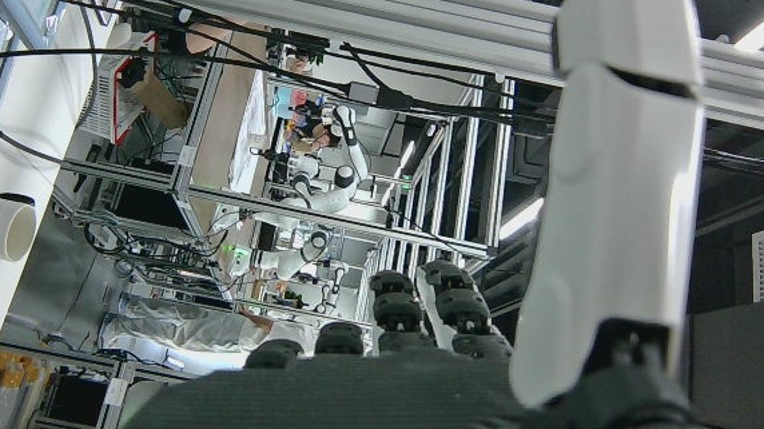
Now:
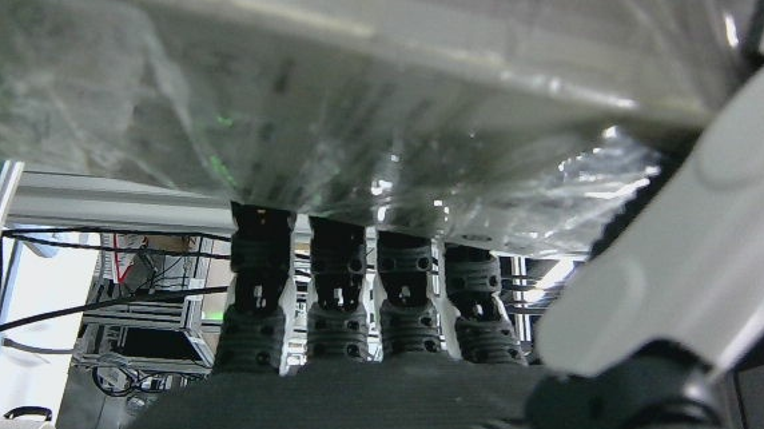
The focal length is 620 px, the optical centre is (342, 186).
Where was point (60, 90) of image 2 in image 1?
out of view
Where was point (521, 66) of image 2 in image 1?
out of view
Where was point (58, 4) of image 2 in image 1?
out of view
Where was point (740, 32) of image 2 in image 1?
out of view
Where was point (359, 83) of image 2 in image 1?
out of view
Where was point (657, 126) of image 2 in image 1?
out of view
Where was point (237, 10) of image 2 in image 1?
out of view
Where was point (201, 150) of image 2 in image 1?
out of view
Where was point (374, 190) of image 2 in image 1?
out of view
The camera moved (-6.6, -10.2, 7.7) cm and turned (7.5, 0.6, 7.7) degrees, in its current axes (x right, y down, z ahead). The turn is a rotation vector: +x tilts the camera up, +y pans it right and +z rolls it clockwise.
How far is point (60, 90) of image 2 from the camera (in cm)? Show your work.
Match in image 1: out of view, so can't triangulate
Estimated depth ≈ 9.3 cm
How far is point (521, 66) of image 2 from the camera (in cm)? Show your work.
Match in image 1: out of view, so can't triangulate
Estimated depth ≈ 7.4 cm
